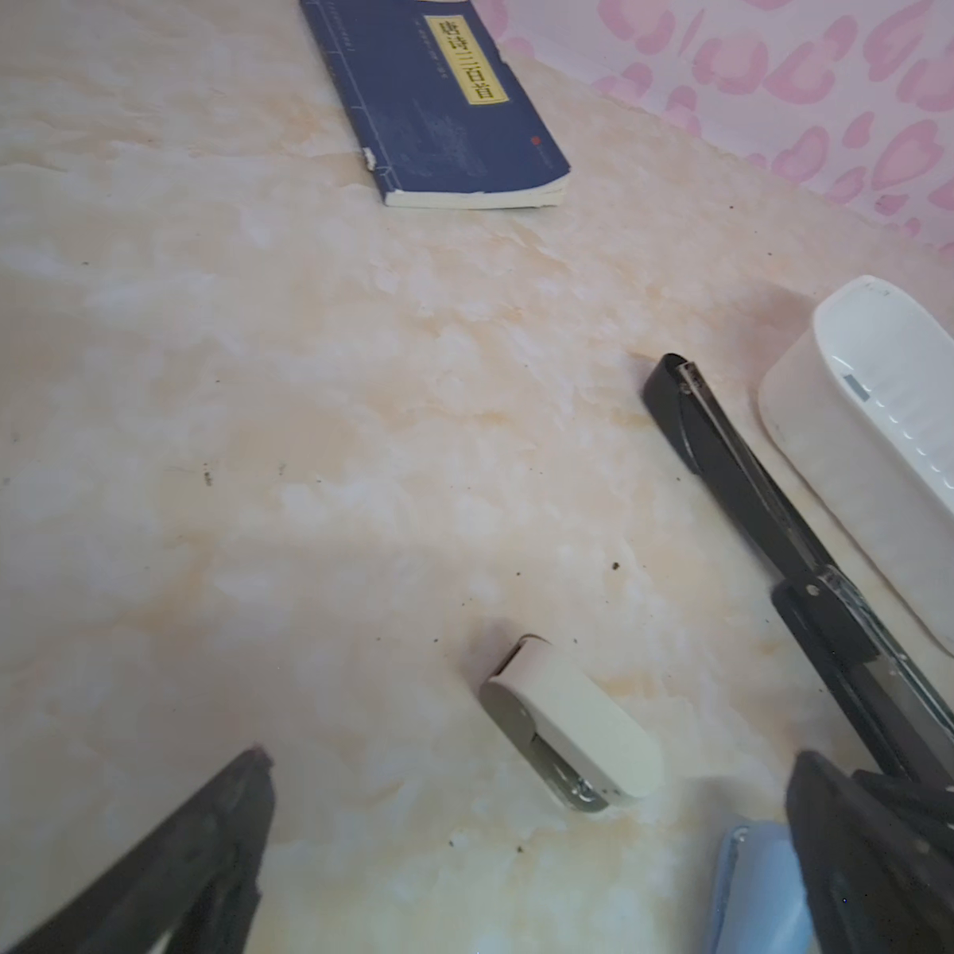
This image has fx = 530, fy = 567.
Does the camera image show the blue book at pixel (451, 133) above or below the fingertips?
above
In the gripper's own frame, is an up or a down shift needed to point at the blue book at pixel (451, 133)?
up
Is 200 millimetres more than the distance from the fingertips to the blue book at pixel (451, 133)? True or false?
false
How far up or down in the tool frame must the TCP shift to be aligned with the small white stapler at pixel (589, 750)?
down by 72 millimetres
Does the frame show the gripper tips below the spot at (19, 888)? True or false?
false
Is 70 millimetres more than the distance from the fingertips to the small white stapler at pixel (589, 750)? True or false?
false
